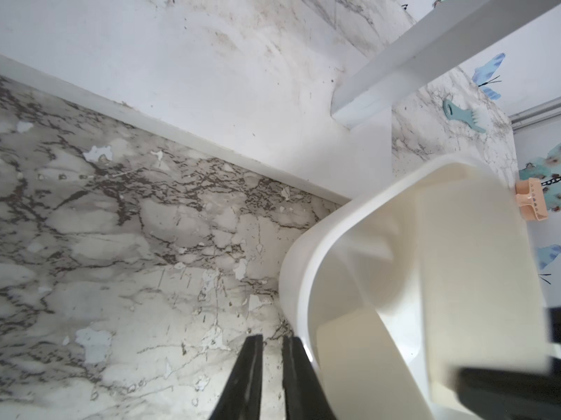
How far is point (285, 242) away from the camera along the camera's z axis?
180 millimetres

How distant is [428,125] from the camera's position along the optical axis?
346 millimetres

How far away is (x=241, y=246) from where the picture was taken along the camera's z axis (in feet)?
0.52

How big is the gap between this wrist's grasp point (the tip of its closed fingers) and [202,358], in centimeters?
6.6

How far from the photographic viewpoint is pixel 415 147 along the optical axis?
31.4cm

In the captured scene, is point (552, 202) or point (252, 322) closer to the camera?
point (252, 322)

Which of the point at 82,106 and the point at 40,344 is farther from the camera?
the point at 82,106

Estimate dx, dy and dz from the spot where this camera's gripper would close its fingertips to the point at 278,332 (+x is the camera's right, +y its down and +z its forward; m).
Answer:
(0.002, 0.029, 0.071)

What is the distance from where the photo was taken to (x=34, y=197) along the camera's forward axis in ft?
0.35

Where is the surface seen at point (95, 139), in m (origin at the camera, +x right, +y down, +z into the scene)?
(-0.099, -0.035, 0.122)

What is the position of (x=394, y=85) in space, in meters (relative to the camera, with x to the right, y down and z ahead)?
(0.078, -0.079, 0.166)

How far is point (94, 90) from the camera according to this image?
0.11 meters

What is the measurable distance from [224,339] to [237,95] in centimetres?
14.7

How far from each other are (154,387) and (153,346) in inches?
0.77

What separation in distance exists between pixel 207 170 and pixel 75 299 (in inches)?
3.67

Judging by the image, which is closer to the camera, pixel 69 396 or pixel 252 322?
pixel 69 396

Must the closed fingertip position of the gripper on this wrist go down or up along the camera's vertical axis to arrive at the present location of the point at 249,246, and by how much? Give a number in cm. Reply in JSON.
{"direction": "up", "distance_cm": 2.8}

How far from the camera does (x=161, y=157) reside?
0.14 metres

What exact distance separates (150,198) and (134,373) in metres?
0.09

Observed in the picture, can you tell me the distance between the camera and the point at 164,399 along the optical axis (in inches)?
4.80

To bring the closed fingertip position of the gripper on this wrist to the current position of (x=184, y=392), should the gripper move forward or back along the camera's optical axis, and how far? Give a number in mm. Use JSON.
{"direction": "forward", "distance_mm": 33}

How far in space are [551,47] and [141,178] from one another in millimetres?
702

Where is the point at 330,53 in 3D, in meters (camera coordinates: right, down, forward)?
(0.045, -0.131, 0.215)

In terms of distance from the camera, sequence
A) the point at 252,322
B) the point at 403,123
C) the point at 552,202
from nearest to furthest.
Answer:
the point at 252,322
the point at 403,123
the point at 552,202

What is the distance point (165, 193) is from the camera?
0.451 feet

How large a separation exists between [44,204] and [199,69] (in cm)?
10.6

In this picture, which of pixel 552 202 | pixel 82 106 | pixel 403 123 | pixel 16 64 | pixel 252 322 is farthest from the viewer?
pixel 552 202
